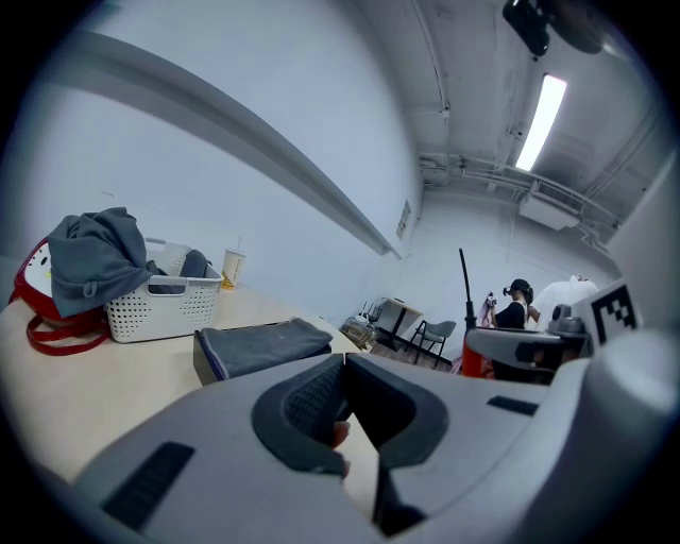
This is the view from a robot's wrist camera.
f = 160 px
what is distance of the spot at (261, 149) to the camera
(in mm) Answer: The camera is 652 millimetres from the spot at (261, 149).
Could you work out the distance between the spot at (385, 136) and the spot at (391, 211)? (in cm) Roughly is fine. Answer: Estimated: 84 centimetres.
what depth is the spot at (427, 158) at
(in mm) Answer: Looks like 2101 millimetres.
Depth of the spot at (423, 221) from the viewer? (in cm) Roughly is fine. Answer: 287 centimetres or so.
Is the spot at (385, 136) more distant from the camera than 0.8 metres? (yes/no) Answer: Yes.
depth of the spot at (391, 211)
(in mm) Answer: Close to 1824 millimetres.
